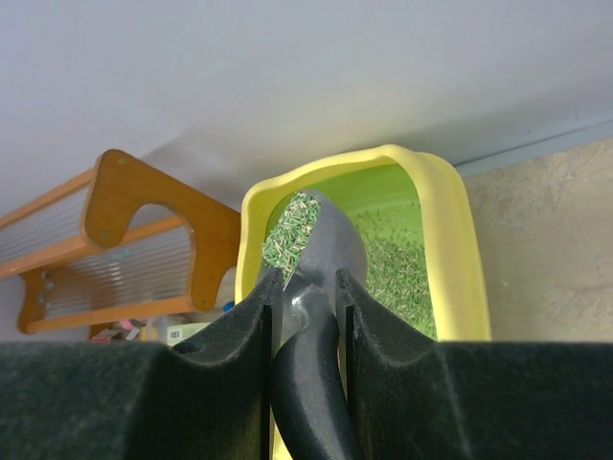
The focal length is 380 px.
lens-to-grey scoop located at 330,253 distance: 165 millimeters
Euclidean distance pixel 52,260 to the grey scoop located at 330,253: 395 millimeters
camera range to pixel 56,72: 345 millimeters
